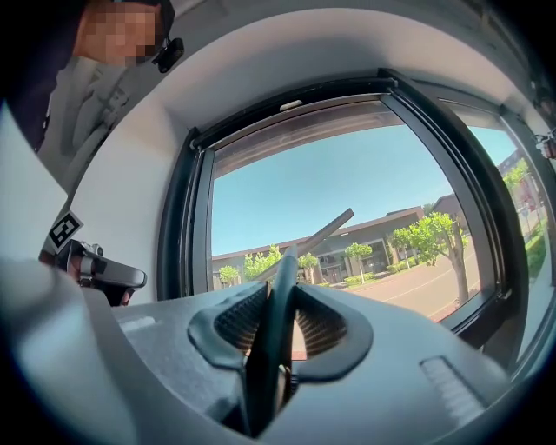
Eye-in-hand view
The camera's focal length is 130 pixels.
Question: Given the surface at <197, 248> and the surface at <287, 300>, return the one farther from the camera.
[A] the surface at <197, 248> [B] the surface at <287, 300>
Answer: A

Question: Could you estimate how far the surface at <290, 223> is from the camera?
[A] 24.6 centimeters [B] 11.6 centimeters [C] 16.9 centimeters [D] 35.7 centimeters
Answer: D

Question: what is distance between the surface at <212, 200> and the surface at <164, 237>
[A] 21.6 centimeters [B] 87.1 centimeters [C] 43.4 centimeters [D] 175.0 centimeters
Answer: A

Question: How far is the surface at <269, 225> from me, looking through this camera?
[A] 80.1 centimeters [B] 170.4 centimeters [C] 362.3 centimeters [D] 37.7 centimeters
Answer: D

